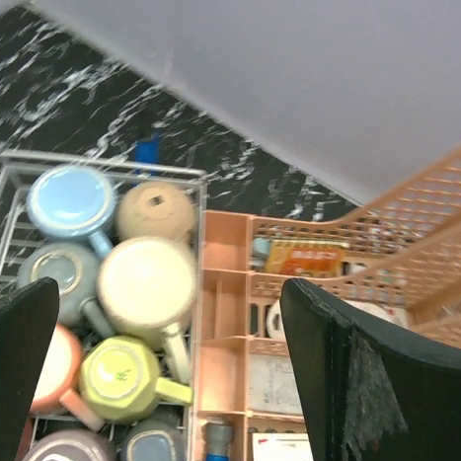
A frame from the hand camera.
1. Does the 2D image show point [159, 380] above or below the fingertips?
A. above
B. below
B. below
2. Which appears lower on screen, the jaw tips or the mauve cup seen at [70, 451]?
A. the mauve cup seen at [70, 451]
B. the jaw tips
A. the mauve cup seen at [70, 451]
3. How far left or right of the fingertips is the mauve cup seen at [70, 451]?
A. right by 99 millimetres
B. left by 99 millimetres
B. left by 99 millimetres
